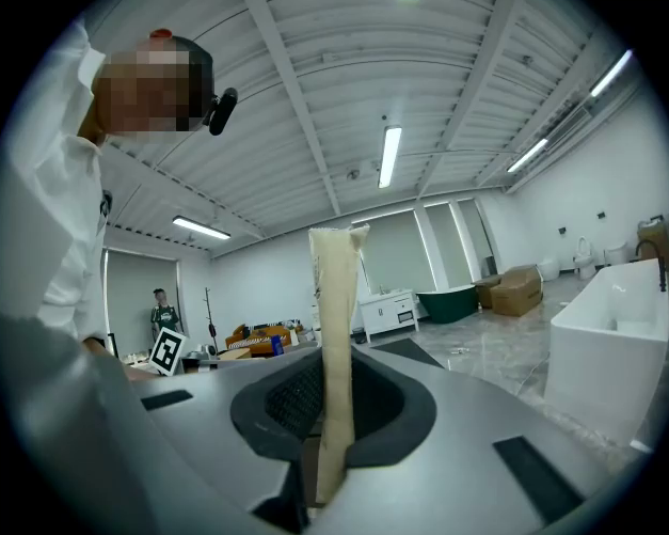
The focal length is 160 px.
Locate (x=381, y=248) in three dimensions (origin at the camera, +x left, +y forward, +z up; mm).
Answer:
(-1086, 3624, 444)

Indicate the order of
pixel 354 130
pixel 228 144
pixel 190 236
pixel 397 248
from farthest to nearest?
1. pixel 397 248
2. pixel 190 236
3. pixel 354 130
4. pixel 228 144

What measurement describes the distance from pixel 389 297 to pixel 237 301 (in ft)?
12.422

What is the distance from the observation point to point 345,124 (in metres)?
1.546

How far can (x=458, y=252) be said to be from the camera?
3.348 metres

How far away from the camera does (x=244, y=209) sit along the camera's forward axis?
2.793 m

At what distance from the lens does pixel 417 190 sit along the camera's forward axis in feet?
10.723

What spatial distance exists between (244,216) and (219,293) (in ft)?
8.146

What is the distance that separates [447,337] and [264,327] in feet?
12.699

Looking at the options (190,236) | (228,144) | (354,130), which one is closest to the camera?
(228,144)

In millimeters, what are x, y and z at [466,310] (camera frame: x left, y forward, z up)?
(-2579, 2564, -836)

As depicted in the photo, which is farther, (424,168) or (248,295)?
(248,295)

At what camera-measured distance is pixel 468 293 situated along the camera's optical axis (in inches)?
101.14

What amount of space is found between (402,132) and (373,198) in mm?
1718

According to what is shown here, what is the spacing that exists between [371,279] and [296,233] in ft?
7.003

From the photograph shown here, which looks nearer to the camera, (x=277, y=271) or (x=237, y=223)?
(x=237, y=223)

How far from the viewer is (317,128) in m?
1.550

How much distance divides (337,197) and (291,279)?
2.134 meters

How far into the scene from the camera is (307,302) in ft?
12.008

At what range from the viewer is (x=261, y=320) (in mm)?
3766

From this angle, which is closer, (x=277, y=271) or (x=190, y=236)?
(x=190, y=236)

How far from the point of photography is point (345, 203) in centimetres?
351.2

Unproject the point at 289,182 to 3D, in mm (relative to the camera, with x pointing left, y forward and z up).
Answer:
(731, 2395, 1389)
